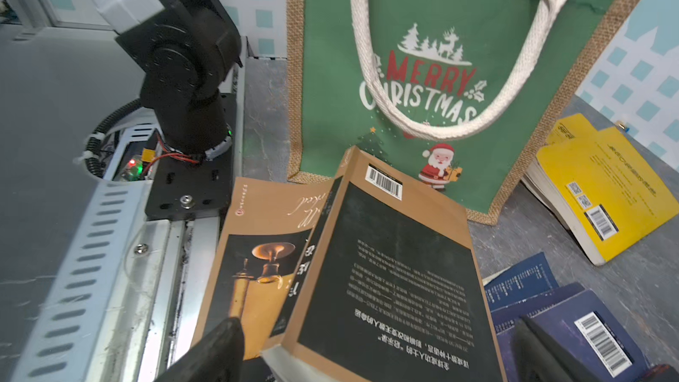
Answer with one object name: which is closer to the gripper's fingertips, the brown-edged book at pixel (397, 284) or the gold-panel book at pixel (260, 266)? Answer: the brown-edged book
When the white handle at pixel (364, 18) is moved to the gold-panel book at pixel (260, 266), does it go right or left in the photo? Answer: left
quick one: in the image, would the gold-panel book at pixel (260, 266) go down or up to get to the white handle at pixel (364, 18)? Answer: up
